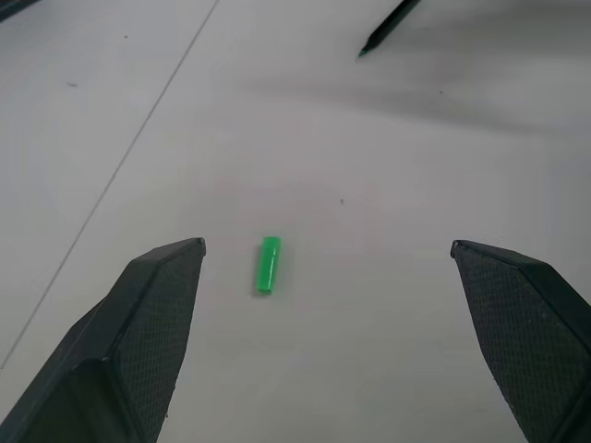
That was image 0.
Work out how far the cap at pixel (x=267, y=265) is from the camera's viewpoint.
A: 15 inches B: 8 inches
B
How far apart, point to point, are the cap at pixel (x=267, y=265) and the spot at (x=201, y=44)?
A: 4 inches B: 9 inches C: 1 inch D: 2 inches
B
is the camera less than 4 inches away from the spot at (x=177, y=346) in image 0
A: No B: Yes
B
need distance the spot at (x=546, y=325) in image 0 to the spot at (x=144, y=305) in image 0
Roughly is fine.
3 inches.
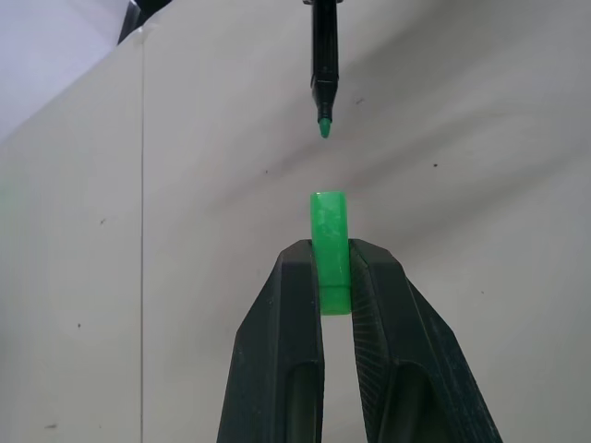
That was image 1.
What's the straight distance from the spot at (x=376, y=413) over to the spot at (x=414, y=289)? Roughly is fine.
1 inch.
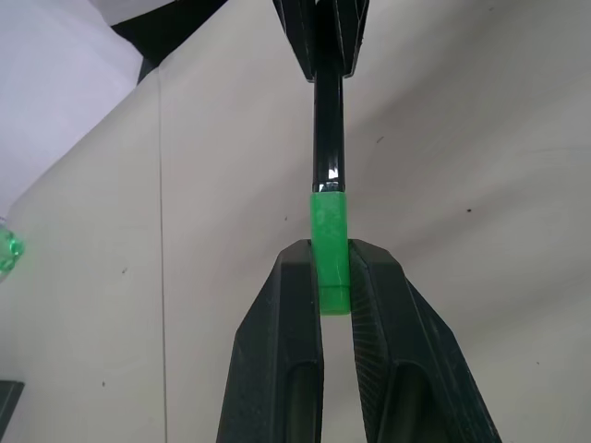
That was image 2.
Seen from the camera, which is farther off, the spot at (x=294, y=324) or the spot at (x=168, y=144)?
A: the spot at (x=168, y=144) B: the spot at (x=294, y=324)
A
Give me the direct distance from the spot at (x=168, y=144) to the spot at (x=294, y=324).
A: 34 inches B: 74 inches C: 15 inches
C
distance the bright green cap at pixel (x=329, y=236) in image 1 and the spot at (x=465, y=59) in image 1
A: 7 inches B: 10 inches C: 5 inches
A
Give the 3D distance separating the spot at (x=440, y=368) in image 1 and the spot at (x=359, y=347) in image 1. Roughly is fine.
1 inch.
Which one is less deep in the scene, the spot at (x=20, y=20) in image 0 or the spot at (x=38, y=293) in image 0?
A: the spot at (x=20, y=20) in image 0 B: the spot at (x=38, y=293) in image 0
B
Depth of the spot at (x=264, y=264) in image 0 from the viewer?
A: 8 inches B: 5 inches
A
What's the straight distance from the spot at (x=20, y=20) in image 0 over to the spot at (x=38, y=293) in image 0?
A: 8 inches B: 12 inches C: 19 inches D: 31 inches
B
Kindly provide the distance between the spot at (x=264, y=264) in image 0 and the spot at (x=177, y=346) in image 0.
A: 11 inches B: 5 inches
B
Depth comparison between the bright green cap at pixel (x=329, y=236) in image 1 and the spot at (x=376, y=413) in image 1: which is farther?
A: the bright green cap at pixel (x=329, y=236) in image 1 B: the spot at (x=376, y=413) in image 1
A
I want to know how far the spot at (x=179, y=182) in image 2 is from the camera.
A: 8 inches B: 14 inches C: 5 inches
B
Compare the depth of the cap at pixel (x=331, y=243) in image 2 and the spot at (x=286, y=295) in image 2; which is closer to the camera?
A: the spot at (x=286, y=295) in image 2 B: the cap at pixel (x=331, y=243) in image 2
A
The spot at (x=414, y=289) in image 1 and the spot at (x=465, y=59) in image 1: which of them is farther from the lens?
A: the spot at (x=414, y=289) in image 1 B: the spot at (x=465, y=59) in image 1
B
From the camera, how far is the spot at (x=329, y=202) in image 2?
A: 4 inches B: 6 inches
A
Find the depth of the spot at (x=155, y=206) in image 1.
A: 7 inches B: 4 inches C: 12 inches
C
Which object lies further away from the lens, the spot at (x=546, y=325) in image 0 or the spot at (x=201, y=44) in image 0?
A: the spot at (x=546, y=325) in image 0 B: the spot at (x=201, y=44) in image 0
B
